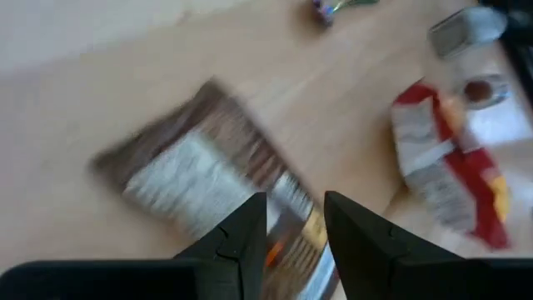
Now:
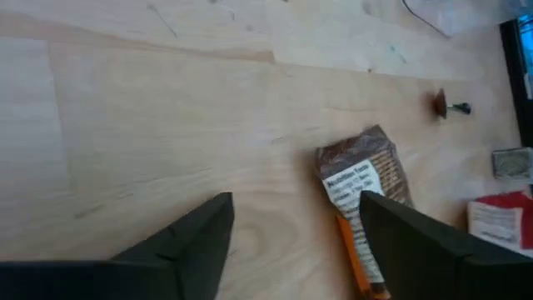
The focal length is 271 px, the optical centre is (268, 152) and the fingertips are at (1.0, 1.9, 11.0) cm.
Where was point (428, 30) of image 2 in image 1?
out of view
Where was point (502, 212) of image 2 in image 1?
[416, 109]
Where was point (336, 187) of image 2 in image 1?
[143, 191]
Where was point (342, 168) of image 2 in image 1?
[145, 163]
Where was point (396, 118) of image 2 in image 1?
[253, 54]
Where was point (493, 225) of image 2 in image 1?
[411, 126]
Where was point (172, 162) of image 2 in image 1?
out of view
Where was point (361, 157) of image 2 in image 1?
[179, 136]
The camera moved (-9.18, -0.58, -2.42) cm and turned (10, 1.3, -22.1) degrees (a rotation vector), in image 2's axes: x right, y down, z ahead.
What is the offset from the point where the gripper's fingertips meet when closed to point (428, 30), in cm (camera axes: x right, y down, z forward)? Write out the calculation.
In image 1: out of view, so can't triangulate
Estimated depth ≈ 26.0 cm
Right of the camera ≈ 15.6 cm
Down from the camera ≈ -11.9 cm
Offset = (right, down, depth) - fingertips = (15.6, -11.9, 26.0) - (1.0, 1.9, 11.0) = (14.6, -13.8, 15.0) cm
Between the fingers? no
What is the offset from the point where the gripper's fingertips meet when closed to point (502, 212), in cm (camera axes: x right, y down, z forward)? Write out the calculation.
In image 1: (416, 109)
Lens distortion: small
With the camera's turn undone = (416, 109) rotated by (-10, -1.3, 22.1) degrees = (405, 213)
Parallax in x = 405 - 502 = -97 px
Pixels from centre = 405 - 268 = 137 px
Depth = (focal length · move right - pixels from centre · move ahead) / parallax = (271 · (-9.18) - 137 · (-2.42)) / (-97) = (-2487.78 - (-331.54)) / (-97) = -2156.24 / (-97) = 22.2 cm
Right of the camera ≈ 19.5 cm
Down from the camera ≈ 5.0 cm
Offset = (right, down, depth) - fingertips = (19.5, 5.0, 22.2) - (1.0, 1.9, 11.0) = (18.5, 3.1, 11.2) cm
Between the fingers? no
